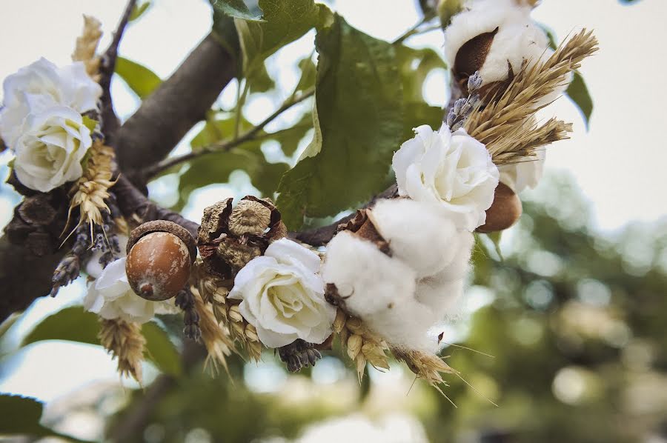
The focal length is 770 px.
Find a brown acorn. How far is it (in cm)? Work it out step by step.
Location: (159, 259)
Edges: (149, 299), (169, 221)
Size in the image = √((169 - 149)² + (299 - 221)²) = 81 px
Actual size ≈ 2.3 cm
Depth = focal length · actual size / size in the image = 770 · 2.3 / 81 = 21.9 cm
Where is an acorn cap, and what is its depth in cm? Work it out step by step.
Location: (166, 229)
Edges: (132, 230), (194, 240)
Size in the image = √((194 - 132)² + (240 - 230)²) = 63 px
Actual size ≈ 1.9 cm
Depth = focal length · actual size / size in the image = 770 · 1.9 / 63 = 23.2 cm
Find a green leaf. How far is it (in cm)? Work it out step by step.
Location: (346, 126)
Edges: (321, 216), (371, 37)
Size in the image = √((371 - 321)² + (216 - 37)²) = 186 px
Actual size ≈ 7.2 cm
Depth = focal length · actual size / size in the image = 770 · 7.2 / 186 = 29.8 cm
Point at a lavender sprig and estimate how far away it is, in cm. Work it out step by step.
Location: (465, 104)
Edges: (450, 130), (480, 76)
Size in the image = √((480 - 450)² + (130 - 76)²) = 62 px
Actual size ≈ 1.9 cm
Depth = focal length · actual size / size in the image = 770 · 1.9 / 62 = 23.6 cm
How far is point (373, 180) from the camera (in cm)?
30.0
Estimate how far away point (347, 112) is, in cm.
29.8
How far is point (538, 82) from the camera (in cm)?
23.5
